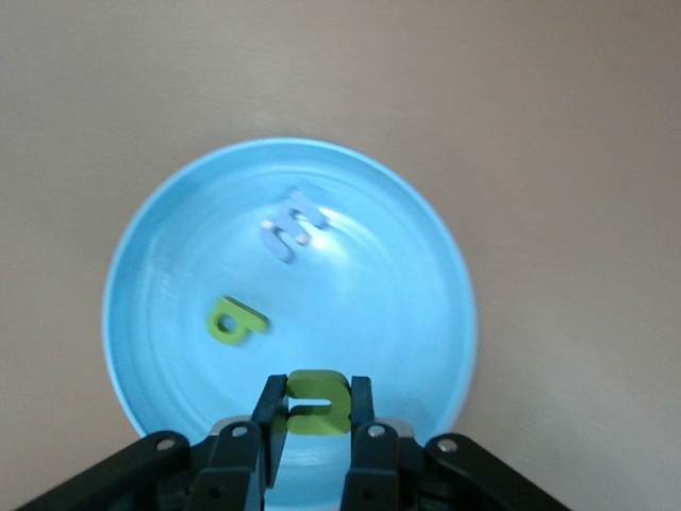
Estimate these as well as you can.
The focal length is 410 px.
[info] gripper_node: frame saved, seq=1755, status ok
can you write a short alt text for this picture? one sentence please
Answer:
a black gripper holds a green letter over a blue plate with two more foam-like letters on it.
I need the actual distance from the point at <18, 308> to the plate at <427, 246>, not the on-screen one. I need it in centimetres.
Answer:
25.4
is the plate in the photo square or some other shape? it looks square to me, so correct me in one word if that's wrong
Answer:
round
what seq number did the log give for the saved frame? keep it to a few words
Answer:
seq 1755
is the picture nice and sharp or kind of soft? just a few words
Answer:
a bit soft and blurry
